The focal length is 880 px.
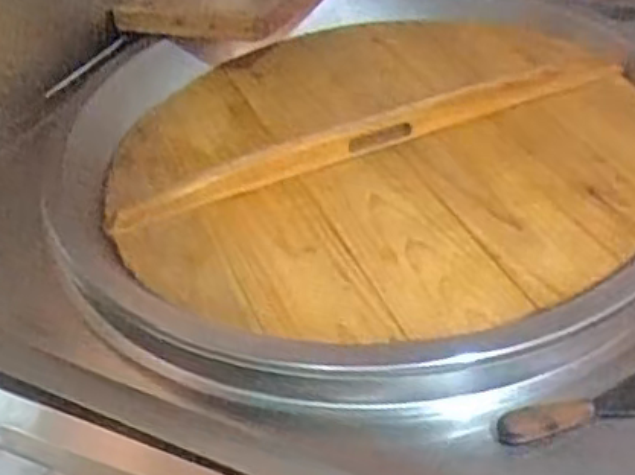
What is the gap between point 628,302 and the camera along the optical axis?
0.843 meters

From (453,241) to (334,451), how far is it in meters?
0.276

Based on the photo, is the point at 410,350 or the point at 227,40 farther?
the point at 227,40

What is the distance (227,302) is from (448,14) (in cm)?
67.4

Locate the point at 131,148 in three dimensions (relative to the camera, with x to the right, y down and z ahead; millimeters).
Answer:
(-249, -120, 1172)

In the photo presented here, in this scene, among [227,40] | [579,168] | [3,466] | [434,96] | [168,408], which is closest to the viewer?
[3,466]

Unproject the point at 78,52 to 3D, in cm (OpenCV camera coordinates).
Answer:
(-37.0, -28.6, 135.1)

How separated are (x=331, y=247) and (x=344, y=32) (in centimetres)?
50.3

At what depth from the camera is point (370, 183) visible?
1038 mm

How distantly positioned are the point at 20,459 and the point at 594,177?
67.2 centimetres

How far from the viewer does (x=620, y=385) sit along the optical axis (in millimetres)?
821

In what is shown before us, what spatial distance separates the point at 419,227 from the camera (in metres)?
0.964

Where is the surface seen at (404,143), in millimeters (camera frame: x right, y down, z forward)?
(109, -118, 1105)

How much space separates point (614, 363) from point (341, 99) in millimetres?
550

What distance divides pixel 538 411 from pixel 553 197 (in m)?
0.291

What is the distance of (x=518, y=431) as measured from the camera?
0.781 metres

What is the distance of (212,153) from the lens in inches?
45.18

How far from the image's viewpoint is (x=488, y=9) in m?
1.326

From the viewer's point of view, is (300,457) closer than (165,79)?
Yes

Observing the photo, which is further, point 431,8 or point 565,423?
point 431,8

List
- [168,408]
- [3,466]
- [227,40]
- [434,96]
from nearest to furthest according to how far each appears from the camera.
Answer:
[3,466]
[168,408]
[434,96]
[227,40]

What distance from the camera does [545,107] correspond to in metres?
1.107

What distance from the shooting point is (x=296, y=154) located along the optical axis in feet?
3.452
